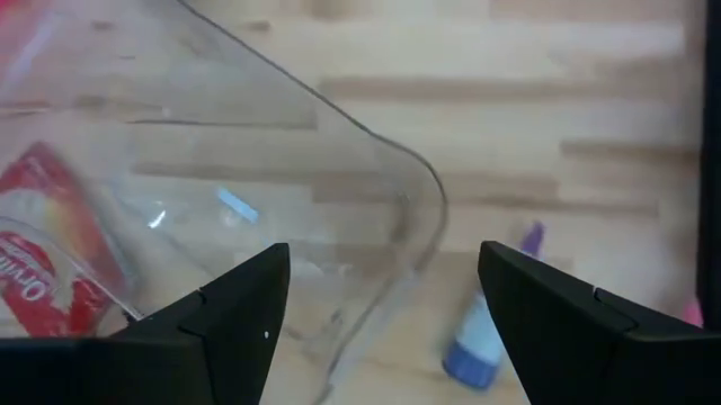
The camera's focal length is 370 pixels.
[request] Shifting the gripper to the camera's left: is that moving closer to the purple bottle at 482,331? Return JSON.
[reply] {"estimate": "no"}
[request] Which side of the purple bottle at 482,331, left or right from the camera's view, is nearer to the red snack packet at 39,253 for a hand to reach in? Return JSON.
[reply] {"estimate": "left"}
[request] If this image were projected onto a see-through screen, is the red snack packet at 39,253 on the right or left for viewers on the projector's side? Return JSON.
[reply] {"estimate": "left"}
